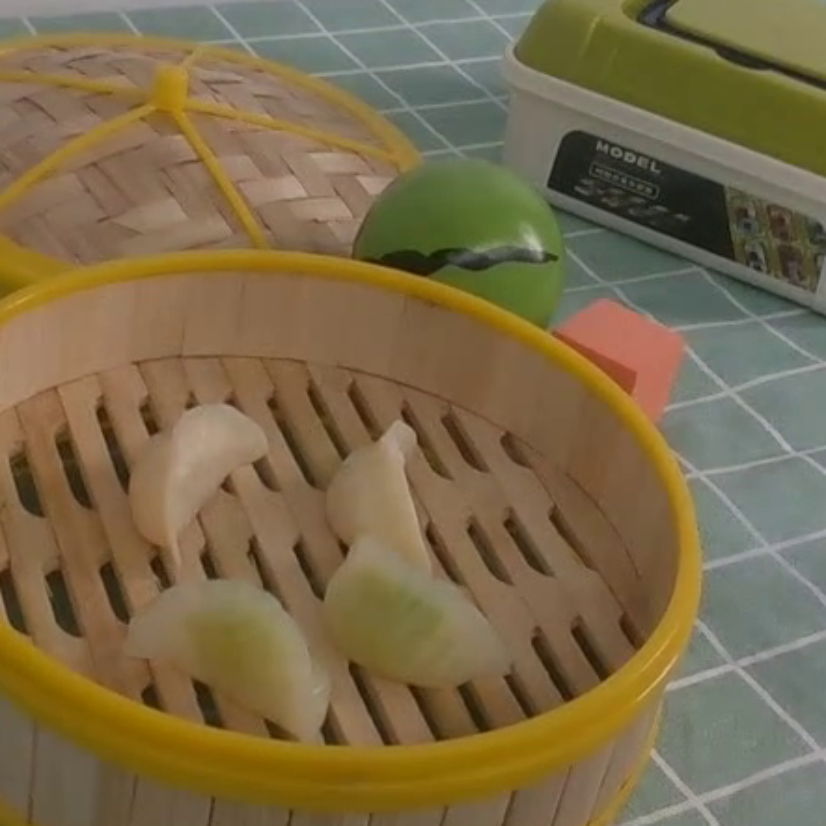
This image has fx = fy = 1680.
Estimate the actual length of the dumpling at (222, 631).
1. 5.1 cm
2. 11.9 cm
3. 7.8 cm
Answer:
1.
